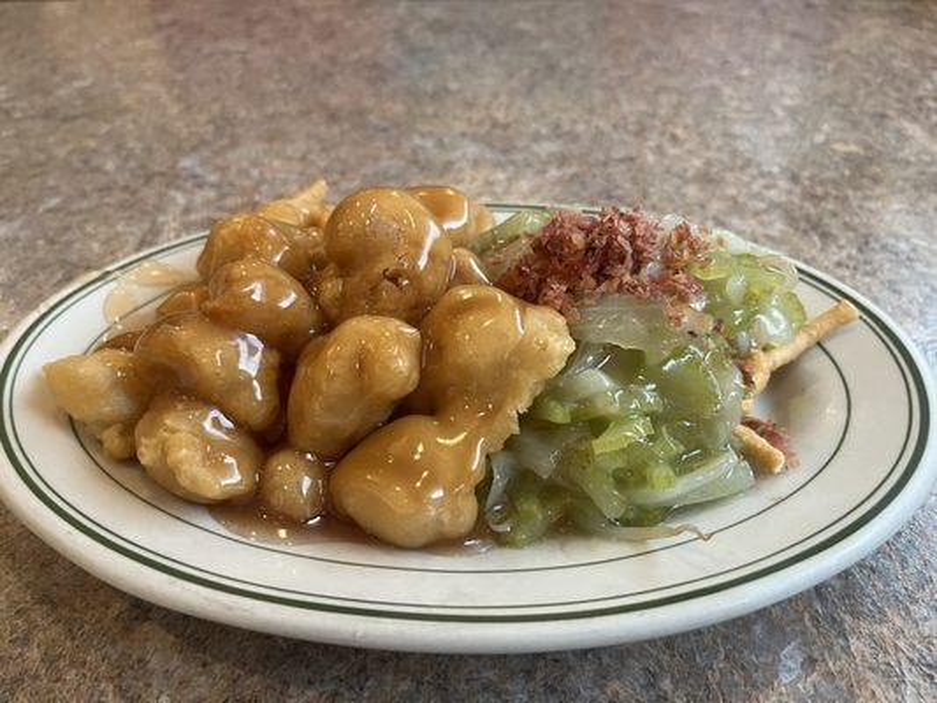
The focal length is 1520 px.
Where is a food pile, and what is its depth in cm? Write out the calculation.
Position in the image: (452, 364)
Endpoints: (44, 371), (853, 315)
Size in pixels = √((853 - 44)² + (371 - 315)²) = 811 px
Real size ≈ 22.7 cm
Depth = focal length × real size / size in pixels = 1520 × 22.7 / 811 = 42.5 cm
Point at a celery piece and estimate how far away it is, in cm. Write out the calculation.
Position in the image: (623, 434)
Endpoints: (593, 447), (649, 420)
Size in pixels = √((649 - 593)² + (447 - 420)²) = 62 px
Real size ≈ 1.7 cm
Depth = focal length × real size / size in pixels = 1520 × 1.7 / 62 = 41.7 cm
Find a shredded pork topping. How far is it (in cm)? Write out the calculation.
Position in the image: (607, 260)
Endpoints: (498, 280), (704, 255)
Size in pixels = √((704 - 498)² + (280 - 255)²) = 208 px
Real size ≈ 6.0 cm
Depth = focal length × real size / size in pixels = 1520 × 6.0 / 208 = 43.8 cm
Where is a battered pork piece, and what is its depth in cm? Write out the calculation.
Position in the image: (454, 417)
Endpoints: (375, 535), (526, 304)
Size in pixels = √((526 - 375)² + (535 - 304)²) = 276 px
Real size ≈ 7.4 cm
Depth = focal length × real size / size in pixels = 1520 × 7.4 / 276 = 40.8 cm
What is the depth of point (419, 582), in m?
0.383
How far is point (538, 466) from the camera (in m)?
0.425
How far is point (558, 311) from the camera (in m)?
0.429
